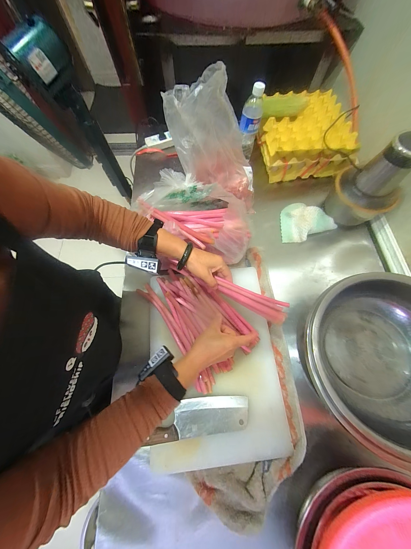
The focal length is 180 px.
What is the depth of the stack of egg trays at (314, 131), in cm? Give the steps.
Endpoints: (258, 136), (358, 136)
True span ≈ 36.0 cm
Span in pixels = 358 − 258 = 100 px
Depth = focal length × true span ÷ span in pixels = 180 × 36.0 ÷ 100 = 64.8 cm
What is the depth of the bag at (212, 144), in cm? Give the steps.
Endpoints: (211, 64), (248, 210)
True span ≈ 40.4 cm
Span in pixels = √((248 − 211)² + (210 − 64)²) = 151 px
Depth = focal length × true span ÷ span in pixels = 180 × 40.4 ÷ 151 = 48.2 cm
